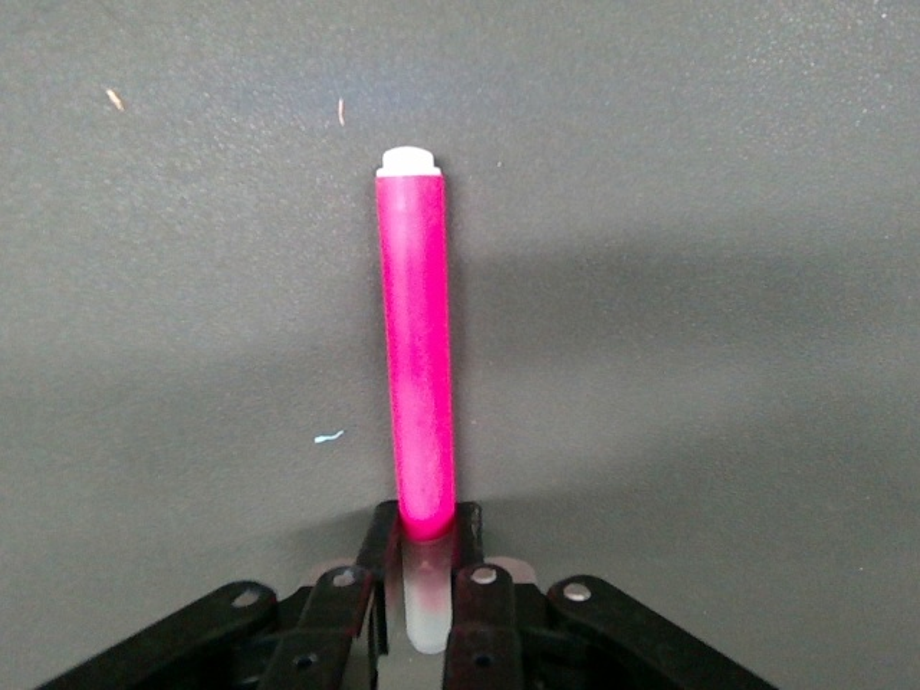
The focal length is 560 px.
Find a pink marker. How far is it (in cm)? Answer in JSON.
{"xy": [410, 183], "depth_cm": 11.8}
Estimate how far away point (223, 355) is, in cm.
14.7
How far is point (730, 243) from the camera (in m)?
0.14
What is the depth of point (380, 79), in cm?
13.1
